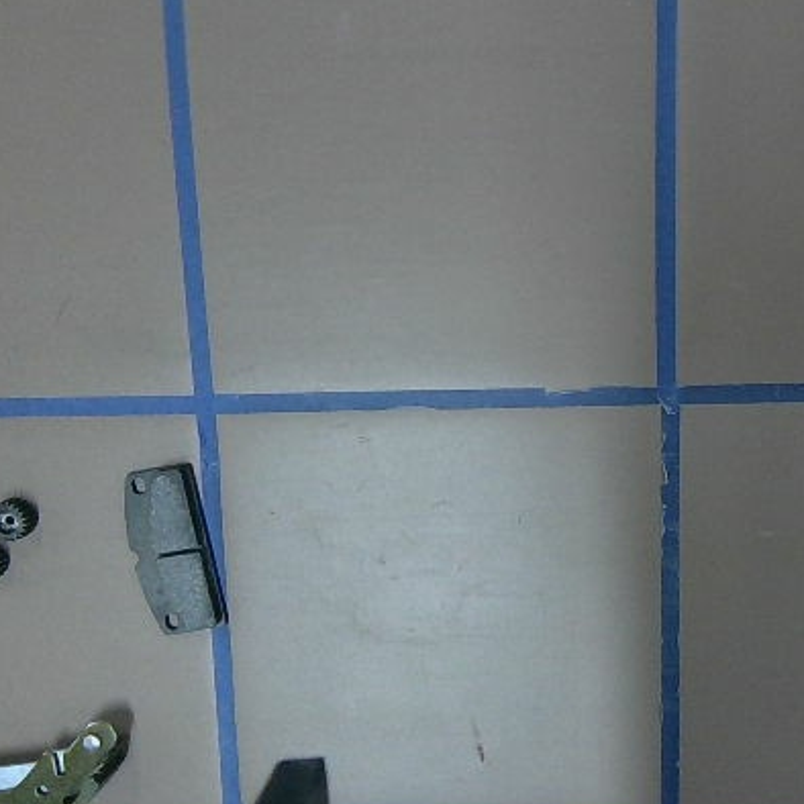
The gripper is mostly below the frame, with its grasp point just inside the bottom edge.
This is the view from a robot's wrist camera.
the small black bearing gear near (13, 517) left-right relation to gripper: left
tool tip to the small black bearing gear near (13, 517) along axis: 32.9 cm
